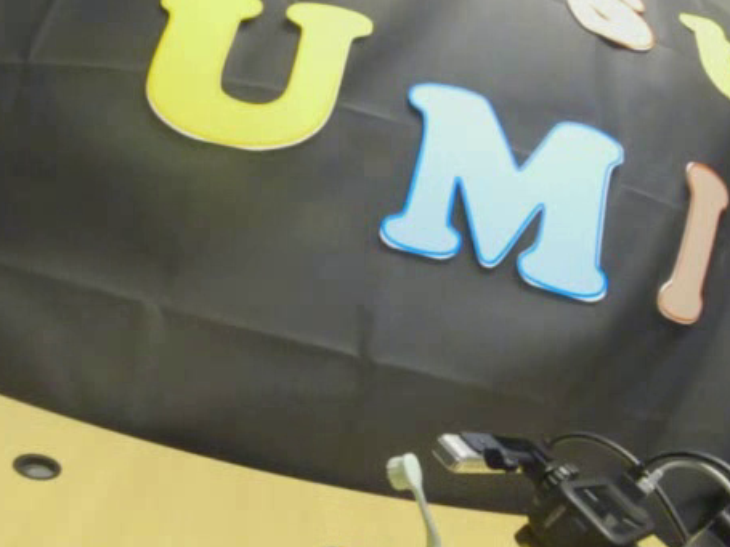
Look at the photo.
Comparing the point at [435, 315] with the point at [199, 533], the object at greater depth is the point at [435, 315].
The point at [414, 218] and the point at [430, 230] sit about 3.5 centimetres from each other.
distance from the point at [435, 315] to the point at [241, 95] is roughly 54.3 centimetres
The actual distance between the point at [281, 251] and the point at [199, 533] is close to 51.4 centimetres.
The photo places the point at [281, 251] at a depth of 83.7 centimetres.
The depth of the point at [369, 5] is 88.9 centimetres.
